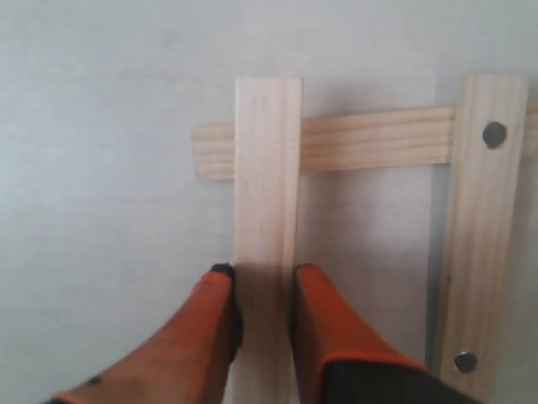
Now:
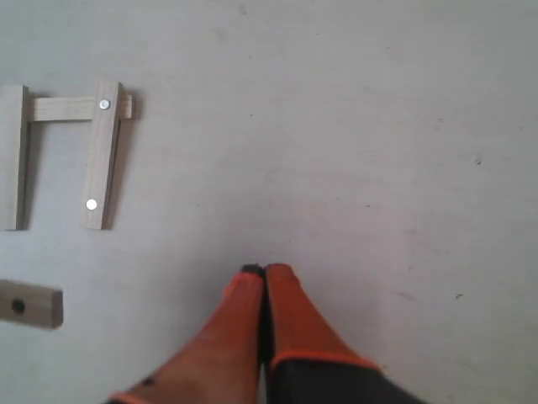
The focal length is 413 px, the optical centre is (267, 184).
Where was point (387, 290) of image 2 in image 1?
out of view
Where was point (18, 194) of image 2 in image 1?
hidden
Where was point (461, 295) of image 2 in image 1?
out of view
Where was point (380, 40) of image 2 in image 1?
out of view
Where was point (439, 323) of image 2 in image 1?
out of view
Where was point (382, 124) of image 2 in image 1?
out of view
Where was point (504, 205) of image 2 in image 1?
out of view
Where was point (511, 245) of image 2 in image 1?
out of view
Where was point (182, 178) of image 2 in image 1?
out of view
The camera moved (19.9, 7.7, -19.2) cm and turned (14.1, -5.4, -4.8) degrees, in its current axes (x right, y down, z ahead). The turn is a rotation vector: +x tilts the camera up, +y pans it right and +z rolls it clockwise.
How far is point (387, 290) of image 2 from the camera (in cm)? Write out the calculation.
In image 1: out of view, so can't triangulate
Estimated depth ≈ 27.9 cm
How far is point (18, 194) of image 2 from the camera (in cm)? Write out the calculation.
In image 1: hidden, so can't triangulate
Estimated depth ≈ 31.5 cm
